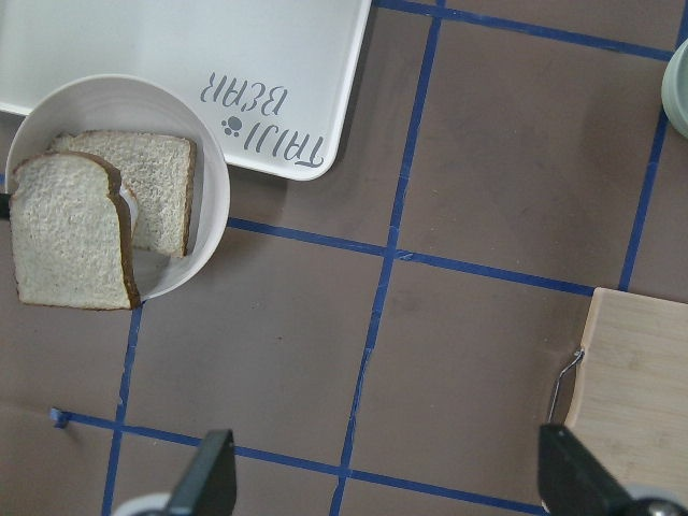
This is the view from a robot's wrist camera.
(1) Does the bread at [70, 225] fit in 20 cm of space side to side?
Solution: yep
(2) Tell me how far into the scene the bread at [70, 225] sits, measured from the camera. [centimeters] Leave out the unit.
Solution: 40.3
